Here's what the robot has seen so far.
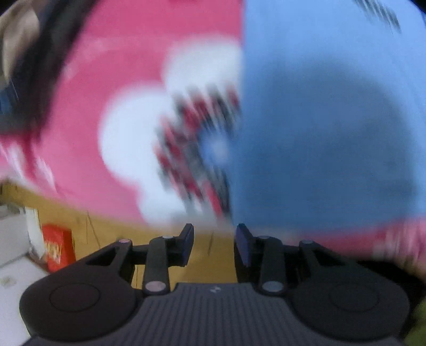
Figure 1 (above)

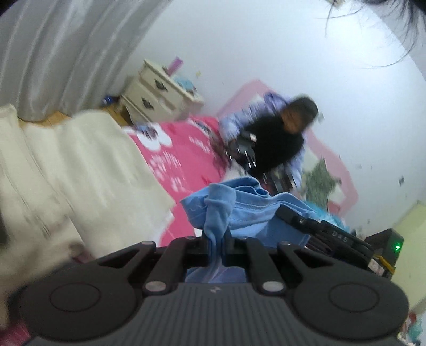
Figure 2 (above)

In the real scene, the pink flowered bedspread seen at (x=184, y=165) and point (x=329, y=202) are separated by 58.7 in, point to point.
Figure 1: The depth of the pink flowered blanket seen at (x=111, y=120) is 7.3 in.
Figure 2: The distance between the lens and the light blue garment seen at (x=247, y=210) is 7.0 in.
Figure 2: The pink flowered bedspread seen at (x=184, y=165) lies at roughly 28.4 in from the camera.
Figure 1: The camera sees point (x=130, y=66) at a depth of 7.0 in.
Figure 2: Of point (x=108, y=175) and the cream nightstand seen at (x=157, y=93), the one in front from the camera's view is point (x=108, y=175).
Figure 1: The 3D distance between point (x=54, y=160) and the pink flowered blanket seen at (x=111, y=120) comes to 4.2 in.
